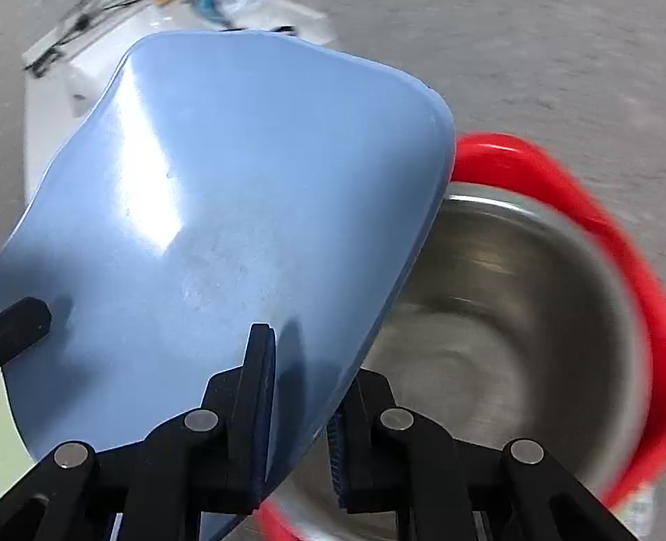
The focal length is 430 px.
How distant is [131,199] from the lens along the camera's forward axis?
0.588 ft

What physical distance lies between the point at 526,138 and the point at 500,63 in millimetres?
91

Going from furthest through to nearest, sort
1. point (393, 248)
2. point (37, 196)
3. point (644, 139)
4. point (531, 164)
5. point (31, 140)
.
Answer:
point (31, 140)
point (644, 139)
point (531, 164)
point (37, 196)
point (393, 248)

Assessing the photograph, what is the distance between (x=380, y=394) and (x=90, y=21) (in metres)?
1.543

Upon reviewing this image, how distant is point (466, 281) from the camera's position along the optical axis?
0.748ft

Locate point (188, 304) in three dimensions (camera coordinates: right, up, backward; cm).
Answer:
(-6.0, -1.5, -17.0)

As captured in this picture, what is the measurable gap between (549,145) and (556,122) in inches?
1.38

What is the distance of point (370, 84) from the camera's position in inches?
5.09

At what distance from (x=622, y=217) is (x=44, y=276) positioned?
474 millimetres

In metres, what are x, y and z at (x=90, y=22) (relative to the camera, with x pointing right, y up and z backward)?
(-0.804, 0.824, -1.080)

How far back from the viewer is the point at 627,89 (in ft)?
0.858

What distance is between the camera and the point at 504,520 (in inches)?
2.43

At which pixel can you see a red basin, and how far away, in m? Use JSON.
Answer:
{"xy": [642, 269], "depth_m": 0.182}

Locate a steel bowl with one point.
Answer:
(495,345)

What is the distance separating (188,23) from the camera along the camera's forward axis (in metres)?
0.814

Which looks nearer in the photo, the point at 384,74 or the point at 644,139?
the point at 384,74

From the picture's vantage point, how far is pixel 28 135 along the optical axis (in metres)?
0.773

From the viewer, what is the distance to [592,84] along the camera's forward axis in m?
0.292

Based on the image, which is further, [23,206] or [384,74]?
[23,206]
